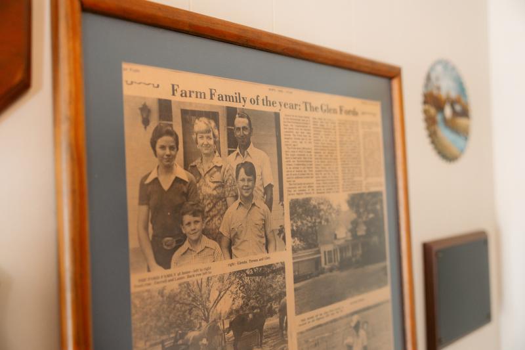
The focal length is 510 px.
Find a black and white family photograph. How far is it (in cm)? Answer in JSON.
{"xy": [201, 182], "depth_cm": 58.3}
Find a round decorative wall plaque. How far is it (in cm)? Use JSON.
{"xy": [446, 109], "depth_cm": 91.4}
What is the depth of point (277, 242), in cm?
64.0
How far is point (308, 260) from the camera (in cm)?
67.0
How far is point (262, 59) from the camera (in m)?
0.638
